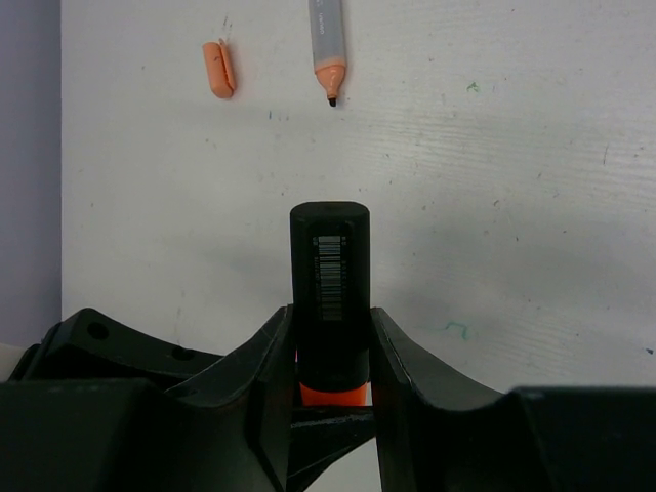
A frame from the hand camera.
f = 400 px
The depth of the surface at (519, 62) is 9 in.
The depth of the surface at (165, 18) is 15 in.
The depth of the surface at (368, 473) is 12 in.
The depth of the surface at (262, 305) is 14 in.
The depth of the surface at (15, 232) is 21 in.
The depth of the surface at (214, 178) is 14 in.
